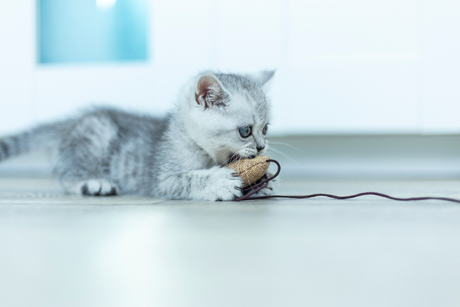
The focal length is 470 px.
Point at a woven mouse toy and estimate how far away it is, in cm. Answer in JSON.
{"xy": [250, 169], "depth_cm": 45.2}
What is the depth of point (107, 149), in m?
0.583
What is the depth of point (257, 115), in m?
0.481
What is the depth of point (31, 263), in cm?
29.5
